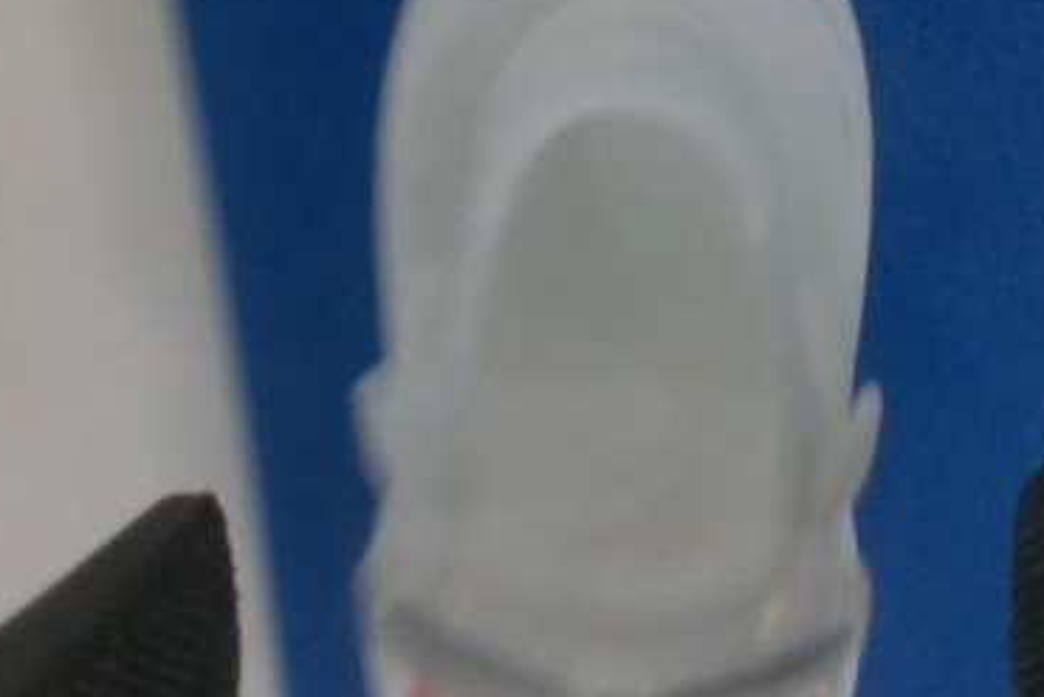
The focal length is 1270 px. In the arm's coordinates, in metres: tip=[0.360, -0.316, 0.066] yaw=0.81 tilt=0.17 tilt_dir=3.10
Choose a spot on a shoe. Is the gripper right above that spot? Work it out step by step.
Shoe: pixel (619, 263)
Spot straight below the gripper: (671, 384)
Gap right in the picture ≈ -0.006 m
Gap up in the picture ≈ 0.018 m
Picture right, in the arm's axes = (cos(yaw), sin(yaw)) = (cos(0.81), sin(0.81)) = (0.689, 0.724)
Picture up, in the arm's axes = (-sin(yaw), cos(yaw)) = (-0.724, 0.689)
Move = gap right · picture right + gap up · picture up = -0.006 · (0.689, 0.724) + 0.018 · (-0.724, 0.689) = (-0.017, 0.008) m
Goal = tip + move = (0.360, -0.316) + (-0.017, 0.008) = (0.343, -0.308) m
Length of the move = √((-0.017)² + 0.008²) = 0.019 m
Lined up (within 0.02 m)? 0.019 < 0.02, so yes
